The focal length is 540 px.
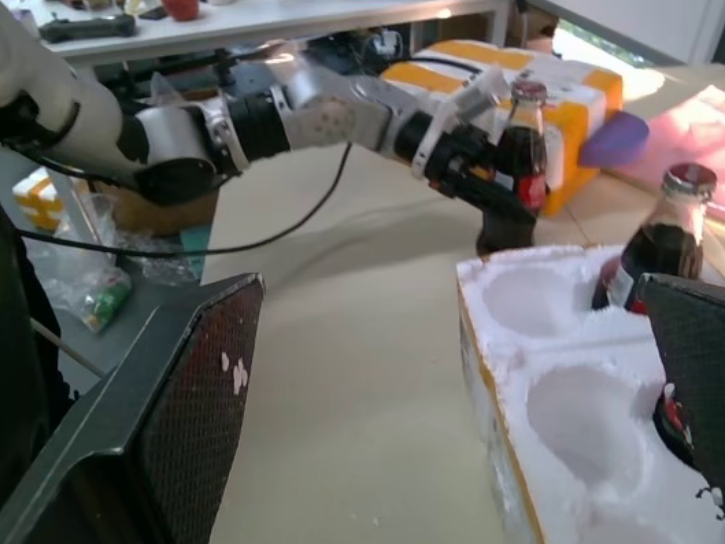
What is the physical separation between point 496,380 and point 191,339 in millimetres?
266

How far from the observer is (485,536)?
332 millimetres

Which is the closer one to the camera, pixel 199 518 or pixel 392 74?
pixel 199 518

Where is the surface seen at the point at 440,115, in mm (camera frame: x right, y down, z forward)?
(66, -133, 454)

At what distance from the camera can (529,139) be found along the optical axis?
44.1 cm

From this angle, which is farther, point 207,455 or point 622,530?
point 622,530

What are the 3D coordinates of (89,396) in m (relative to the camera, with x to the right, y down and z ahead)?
(-0.032, 0.014, 0.063)

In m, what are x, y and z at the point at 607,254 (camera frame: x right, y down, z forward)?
(0.173, -0.013, 0.377)

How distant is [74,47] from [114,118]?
2.960ft

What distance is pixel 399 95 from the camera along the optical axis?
1.555ft

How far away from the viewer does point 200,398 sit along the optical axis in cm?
7.1

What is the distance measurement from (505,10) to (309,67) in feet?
3.570

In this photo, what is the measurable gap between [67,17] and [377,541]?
137.1cm

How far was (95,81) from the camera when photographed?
15.97 inches

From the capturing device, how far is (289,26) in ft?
4.032

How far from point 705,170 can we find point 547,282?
0.119m

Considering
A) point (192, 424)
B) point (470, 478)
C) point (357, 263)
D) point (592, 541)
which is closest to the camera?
point (192, 424)

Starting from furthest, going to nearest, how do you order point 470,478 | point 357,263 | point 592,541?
point 357,263 → point 470,478 → point 592,541

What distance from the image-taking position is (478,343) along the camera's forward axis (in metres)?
0.334

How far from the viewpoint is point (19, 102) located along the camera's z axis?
0.345m

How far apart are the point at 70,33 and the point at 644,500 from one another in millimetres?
1315

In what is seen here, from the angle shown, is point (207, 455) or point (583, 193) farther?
point (583, 193)

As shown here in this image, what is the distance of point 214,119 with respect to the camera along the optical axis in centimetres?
45.2
